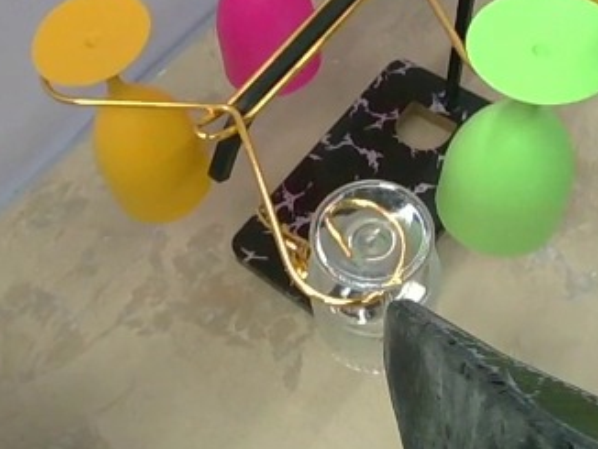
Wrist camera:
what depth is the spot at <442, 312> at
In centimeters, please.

61.5 cm or so.

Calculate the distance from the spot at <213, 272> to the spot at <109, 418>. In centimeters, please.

Around 15.6 cm, point to point.

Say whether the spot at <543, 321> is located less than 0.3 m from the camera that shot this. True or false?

False.

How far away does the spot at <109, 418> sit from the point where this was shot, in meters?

It's 0.589 m away.

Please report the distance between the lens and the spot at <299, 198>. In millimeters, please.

Maybe 652 mm.

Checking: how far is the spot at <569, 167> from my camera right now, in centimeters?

The camera is 45.4 cm from the spot at <569, 167>.

